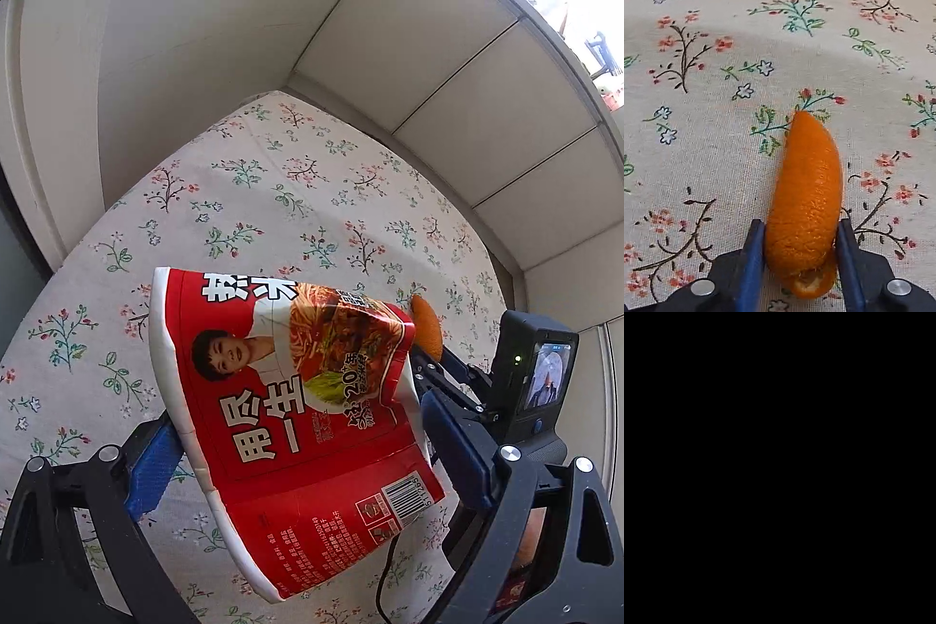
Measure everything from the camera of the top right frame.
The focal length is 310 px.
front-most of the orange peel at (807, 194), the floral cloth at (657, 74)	The orange peel
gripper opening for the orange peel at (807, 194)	28 mm
